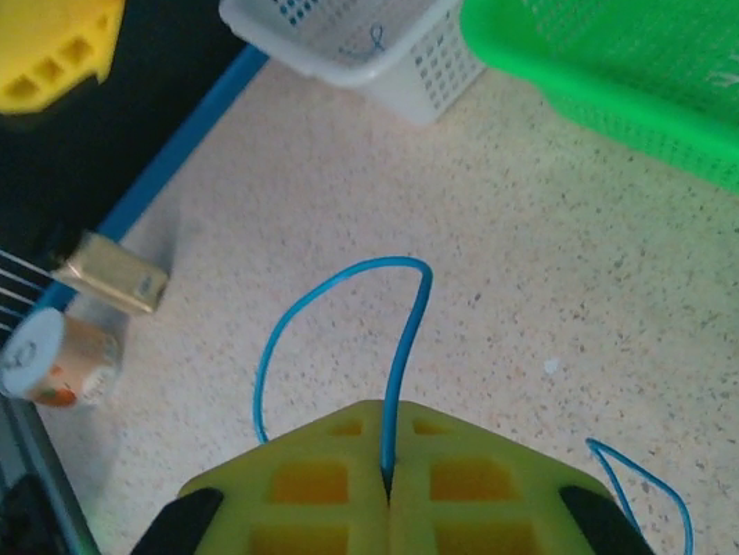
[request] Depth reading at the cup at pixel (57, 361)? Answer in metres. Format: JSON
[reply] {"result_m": 0.425}
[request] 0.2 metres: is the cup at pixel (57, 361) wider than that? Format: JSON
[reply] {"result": false}
